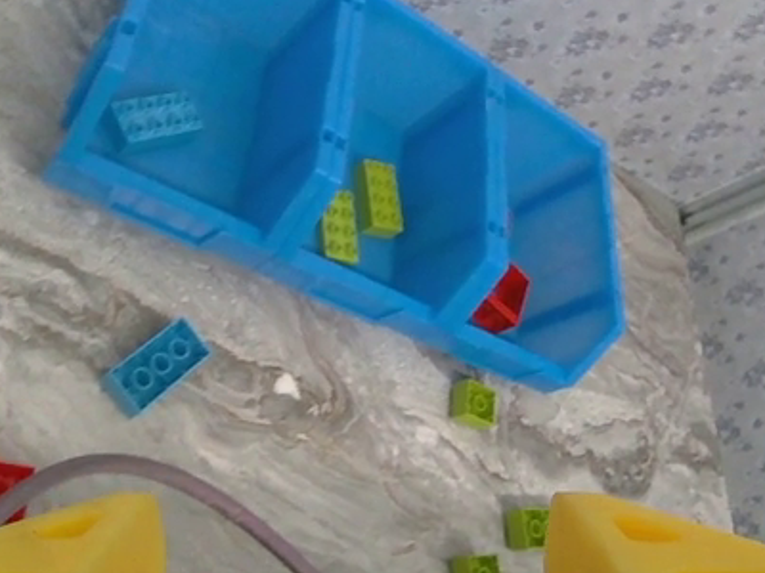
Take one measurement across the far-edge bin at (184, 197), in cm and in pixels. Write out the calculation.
Physical size: about 16.0 cm
Edge pixels: (114, 22), (346, 112)
Size in pixels = sqrt((346 - 114)^2 + (112 - 22)^2) = 249 px
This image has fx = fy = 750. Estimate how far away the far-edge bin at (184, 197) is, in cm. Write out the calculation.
Distance from the camera = focal length * physical size / size in pixels = 750 * 16.0 / 249 = 48.2 cm
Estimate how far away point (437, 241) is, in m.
0.608
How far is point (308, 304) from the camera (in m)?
0.579
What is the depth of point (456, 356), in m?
0.615
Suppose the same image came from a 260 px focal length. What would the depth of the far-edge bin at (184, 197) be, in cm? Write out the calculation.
Distance from the camera = focal length * physical size / size in pixels = 260 * 16.0 / 249 = 16.7 cm
